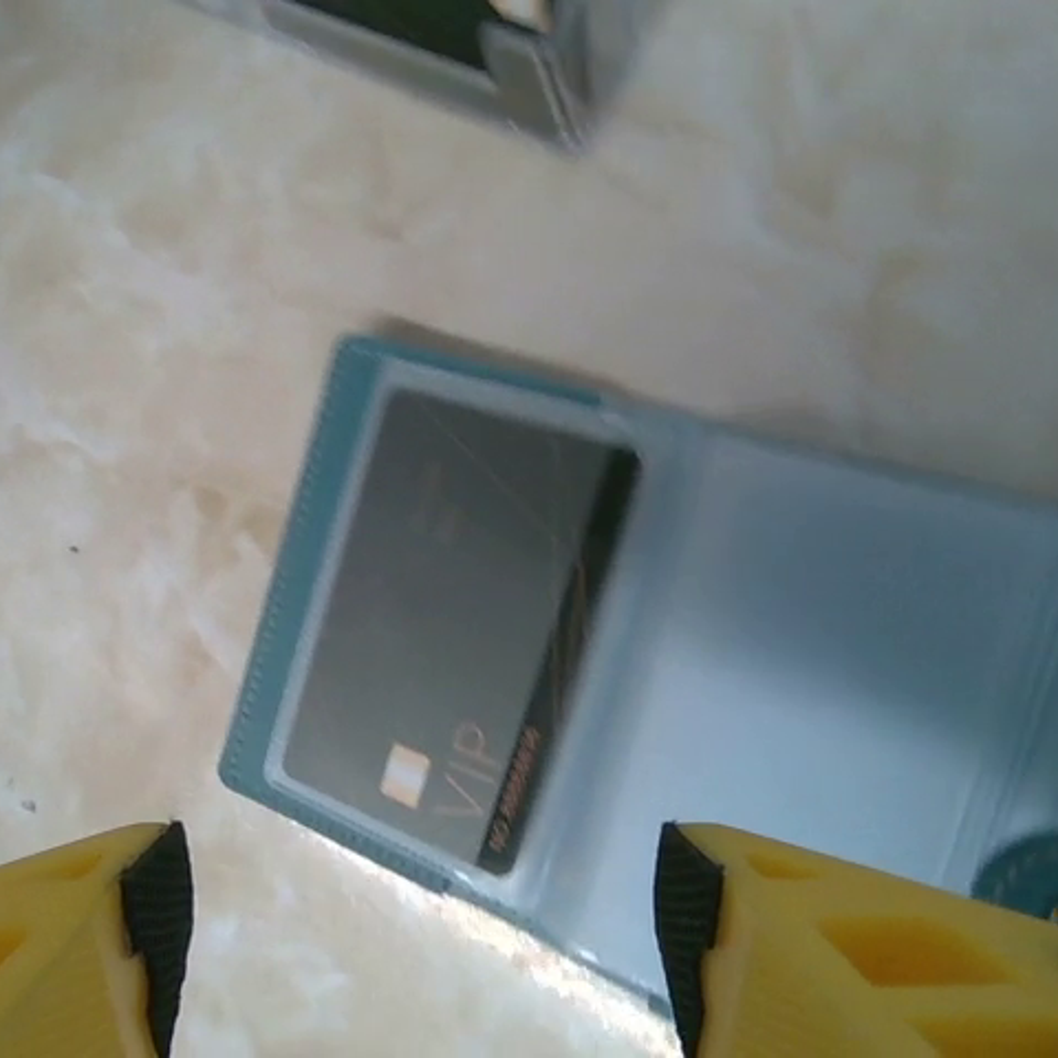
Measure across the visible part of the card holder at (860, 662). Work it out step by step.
Actual span ≈ 10.1 cm
Edges: (628, 990), (770, 440)
Span in pixels = √((770 - 628)² + (990 - 440)²) = 568 px
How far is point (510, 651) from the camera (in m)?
0.165
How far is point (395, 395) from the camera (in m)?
0.178
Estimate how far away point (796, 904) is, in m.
0.070
